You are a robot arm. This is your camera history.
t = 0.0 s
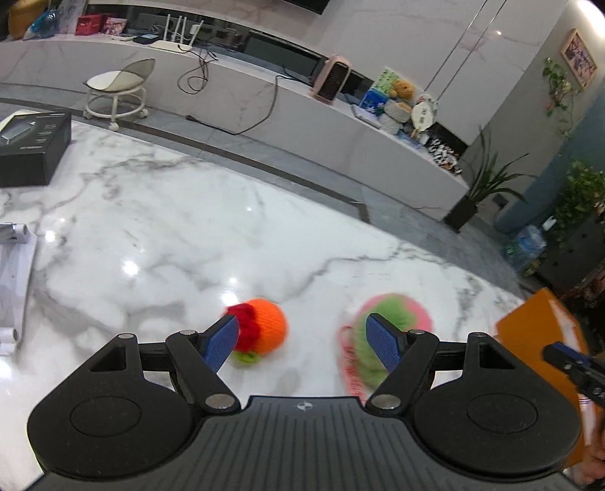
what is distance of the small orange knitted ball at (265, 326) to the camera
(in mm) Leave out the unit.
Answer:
190
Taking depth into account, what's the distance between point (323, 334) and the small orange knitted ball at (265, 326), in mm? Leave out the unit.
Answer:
85
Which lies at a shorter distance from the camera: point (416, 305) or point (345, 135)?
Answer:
point (416, 305)
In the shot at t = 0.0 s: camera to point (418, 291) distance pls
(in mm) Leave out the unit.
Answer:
371
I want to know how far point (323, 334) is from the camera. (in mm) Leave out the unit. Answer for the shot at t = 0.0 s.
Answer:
258
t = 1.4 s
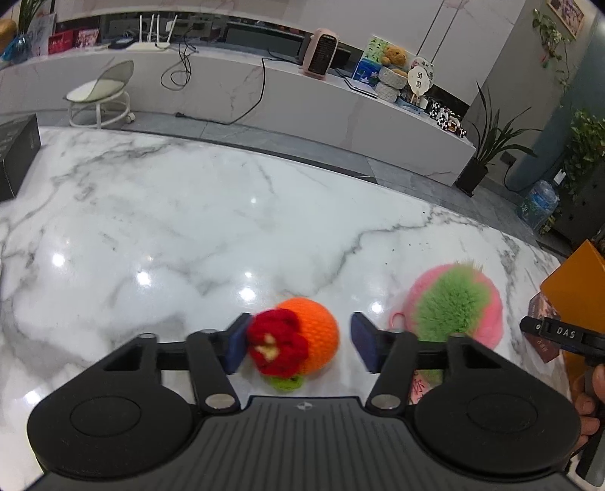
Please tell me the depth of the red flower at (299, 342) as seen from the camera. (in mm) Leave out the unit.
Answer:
120
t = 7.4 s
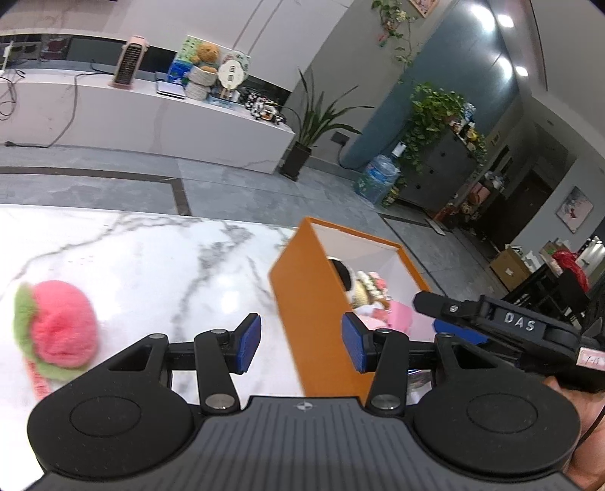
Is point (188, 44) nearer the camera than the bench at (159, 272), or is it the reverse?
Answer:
bench at (159, 272)
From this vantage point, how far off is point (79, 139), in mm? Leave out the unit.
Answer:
905
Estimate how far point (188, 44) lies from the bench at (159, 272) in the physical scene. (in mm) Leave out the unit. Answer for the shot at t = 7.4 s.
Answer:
1348
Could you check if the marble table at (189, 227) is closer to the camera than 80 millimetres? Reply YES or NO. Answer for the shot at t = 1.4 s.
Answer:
NO.
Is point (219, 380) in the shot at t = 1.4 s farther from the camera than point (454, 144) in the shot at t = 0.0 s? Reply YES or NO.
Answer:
NO.
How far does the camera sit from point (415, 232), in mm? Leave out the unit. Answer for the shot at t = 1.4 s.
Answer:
298
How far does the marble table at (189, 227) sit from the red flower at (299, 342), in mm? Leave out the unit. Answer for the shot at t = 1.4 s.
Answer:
135
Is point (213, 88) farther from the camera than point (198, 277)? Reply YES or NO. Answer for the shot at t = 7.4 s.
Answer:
YES.
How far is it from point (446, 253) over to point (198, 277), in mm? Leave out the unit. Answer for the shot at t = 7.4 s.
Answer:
2729
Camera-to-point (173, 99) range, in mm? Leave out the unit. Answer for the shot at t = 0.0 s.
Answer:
1089
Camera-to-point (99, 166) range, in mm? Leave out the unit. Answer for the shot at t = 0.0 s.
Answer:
260
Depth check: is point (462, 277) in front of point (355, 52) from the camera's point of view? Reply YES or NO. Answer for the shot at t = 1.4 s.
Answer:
YES.
